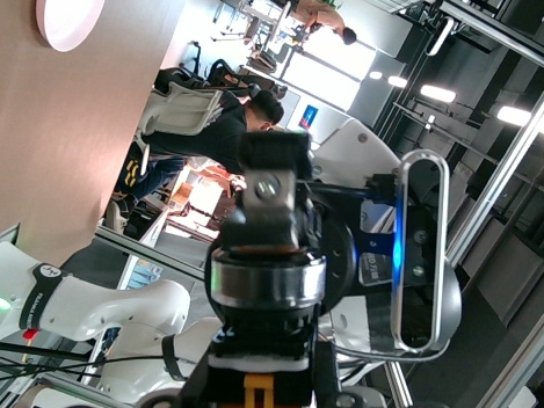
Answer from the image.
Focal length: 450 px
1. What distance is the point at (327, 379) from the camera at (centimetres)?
13.2
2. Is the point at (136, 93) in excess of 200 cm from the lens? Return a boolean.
False
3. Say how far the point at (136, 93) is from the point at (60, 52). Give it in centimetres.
46.4
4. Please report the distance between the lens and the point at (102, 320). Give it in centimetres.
87.2
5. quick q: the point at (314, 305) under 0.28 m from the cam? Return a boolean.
True
